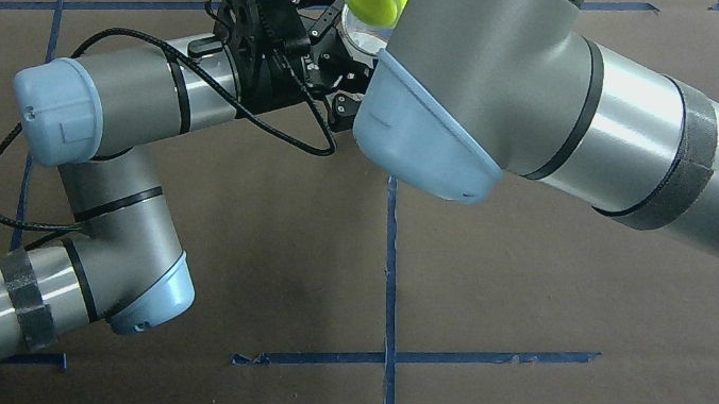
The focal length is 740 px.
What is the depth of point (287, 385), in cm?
74.5
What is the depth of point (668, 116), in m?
0.35
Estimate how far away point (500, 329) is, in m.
0.77
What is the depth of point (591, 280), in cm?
78.7
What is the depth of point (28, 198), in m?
0.81
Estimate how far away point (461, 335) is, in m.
0.77
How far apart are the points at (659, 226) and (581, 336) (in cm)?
43.2
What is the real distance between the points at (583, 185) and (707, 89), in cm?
56.9
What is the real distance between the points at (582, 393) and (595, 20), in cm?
42.0
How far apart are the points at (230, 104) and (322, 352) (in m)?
0.31
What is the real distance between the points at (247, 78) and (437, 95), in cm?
29.6
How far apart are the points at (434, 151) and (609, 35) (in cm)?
61.8
